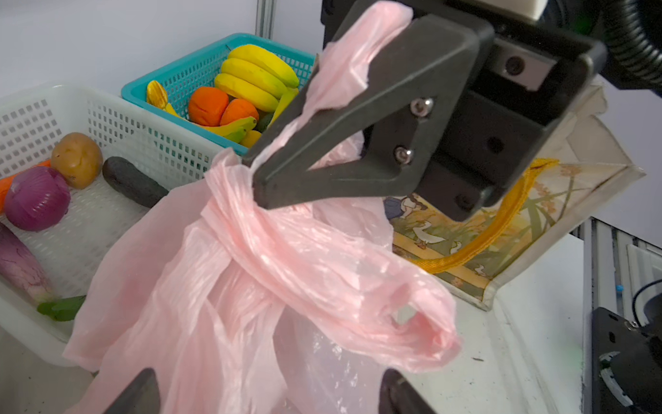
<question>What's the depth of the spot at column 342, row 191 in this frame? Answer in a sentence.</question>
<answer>The depth of the spot at column 342, row 191 is 5.2 inches.</answer>
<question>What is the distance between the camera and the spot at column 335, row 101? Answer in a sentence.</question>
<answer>Measured from the camera, the spot at column 335, row 101 is 4.1 inches away.</answer>
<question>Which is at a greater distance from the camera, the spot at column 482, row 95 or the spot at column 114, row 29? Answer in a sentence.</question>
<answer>From the camera's viewpoint, the farther of the spot at column 482, row 95 and the spot at column 114, row 29 is the spot at column 114, row 29.</answer>
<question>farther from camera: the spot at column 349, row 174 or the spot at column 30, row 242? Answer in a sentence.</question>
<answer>For the spot at column 349, row 174 versus the spot at column 30, row 242, the deeper object is the spot at column 30, row 242.</answer>
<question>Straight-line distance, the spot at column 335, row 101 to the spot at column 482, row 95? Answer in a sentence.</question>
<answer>Measured point to point, the spot at column 335, row 101 and the spot at column 482, row 95 are 2.6 inches apart.</answer>
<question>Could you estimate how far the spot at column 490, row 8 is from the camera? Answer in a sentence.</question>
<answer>From the viewpoint of this photo, the spot at column 490, row 8 is 5.1 inches away.</answer>
